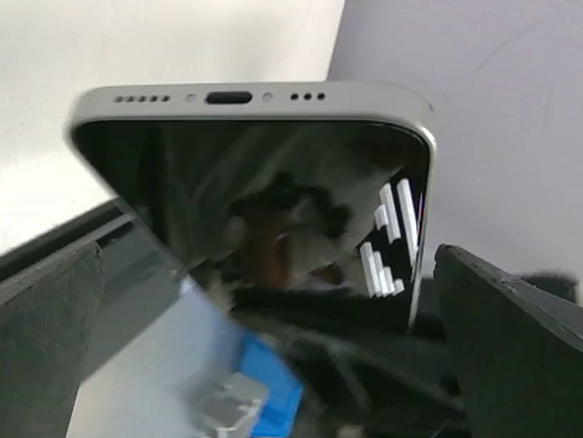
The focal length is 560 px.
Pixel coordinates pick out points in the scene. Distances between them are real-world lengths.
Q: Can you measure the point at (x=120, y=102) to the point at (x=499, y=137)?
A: approx. 0.780 m
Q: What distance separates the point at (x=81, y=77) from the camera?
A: approx. 0.338 m
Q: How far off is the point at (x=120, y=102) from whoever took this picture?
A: approx. 0.104 m
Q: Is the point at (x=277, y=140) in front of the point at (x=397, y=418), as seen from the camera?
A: yes
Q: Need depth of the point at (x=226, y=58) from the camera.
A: approx. 0.504 m
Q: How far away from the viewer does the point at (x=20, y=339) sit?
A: approx. 0.101 m
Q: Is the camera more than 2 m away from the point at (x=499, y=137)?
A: no
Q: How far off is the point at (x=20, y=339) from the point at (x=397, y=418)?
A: approx. 0.165 m
